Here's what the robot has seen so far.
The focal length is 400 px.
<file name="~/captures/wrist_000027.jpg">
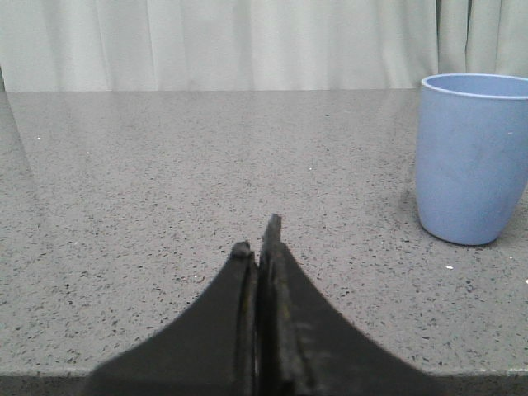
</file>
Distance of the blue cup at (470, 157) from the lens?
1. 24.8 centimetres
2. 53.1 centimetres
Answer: 1.
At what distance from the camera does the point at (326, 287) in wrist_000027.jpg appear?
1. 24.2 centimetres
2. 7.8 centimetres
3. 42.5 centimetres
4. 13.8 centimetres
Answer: 1.
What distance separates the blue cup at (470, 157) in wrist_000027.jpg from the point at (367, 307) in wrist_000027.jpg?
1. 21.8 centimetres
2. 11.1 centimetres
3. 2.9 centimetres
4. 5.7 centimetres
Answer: 2.
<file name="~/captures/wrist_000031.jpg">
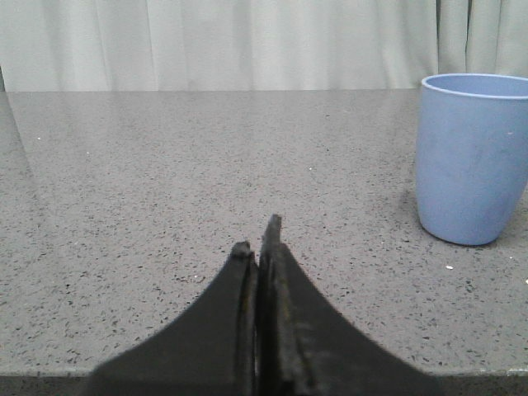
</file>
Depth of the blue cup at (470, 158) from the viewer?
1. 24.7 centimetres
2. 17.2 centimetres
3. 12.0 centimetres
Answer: 1.
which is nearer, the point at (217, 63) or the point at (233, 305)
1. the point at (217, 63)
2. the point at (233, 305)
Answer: 2.
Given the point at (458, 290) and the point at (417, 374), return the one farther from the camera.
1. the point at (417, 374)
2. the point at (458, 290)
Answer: 2.
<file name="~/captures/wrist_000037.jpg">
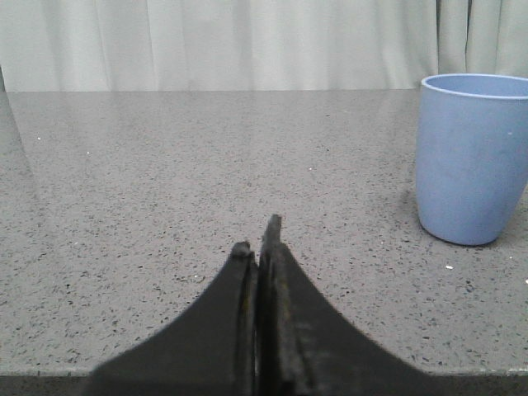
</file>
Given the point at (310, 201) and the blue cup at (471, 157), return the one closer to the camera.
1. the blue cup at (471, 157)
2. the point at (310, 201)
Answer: 1.
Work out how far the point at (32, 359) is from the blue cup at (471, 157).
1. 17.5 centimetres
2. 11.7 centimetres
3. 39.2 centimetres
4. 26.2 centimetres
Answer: 4.
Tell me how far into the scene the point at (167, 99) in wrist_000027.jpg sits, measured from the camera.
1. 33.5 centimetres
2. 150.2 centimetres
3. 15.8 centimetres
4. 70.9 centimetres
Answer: 4.
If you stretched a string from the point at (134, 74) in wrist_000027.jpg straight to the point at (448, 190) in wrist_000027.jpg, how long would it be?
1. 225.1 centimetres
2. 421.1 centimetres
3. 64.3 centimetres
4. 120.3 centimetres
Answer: 3.
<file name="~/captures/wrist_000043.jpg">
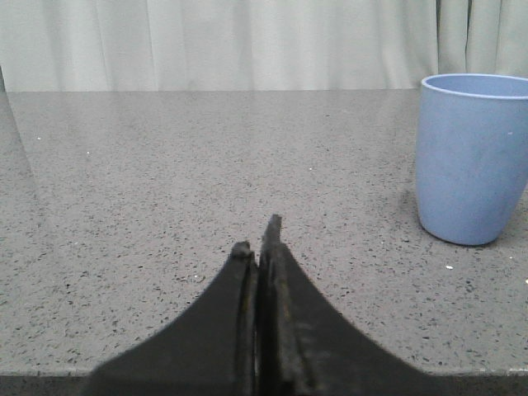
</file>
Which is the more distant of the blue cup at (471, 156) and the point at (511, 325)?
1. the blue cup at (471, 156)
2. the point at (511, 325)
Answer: 1.
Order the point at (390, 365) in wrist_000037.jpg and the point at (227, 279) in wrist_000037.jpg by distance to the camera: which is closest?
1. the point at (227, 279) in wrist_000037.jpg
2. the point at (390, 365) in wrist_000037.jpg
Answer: 2.
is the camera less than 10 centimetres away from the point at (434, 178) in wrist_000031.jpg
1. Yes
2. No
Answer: 2.
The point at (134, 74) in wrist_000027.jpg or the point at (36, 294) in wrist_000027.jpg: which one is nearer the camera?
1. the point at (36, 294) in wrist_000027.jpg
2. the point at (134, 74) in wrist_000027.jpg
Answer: 1.
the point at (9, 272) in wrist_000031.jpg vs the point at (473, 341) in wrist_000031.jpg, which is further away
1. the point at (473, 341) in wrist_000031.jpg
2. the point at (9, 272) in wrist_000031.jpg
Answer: 2.
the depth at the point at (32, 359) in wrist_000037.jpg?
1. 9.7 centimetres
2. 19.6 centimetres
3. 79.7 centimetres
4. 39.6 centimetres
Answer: 2.
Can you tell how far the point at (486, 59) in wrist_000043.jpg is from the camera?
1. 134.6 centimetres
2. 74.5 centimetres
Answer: 2.
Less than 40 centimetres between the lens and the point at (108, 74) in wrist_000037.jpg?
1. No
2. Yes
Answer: 1.
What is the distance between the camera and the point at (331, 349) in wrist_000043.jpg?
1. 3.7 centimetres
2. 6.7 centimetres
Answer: 2.
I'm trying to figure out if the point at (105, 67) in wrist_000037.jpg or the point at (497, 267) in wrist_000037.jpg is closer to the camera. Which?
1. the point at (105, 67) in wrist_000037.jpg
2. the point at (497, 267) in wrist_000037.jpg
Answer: 2.
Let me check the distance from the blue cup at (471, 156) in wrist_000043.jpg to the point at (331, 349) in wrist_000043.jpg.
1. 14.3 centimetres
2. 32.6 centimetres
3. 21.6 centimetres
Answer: 3.
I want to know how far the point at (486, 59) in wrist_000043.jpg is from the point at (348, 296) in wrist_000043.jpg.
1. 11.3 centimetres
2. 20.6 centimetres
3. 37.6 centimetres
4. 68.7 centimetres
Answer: 4.
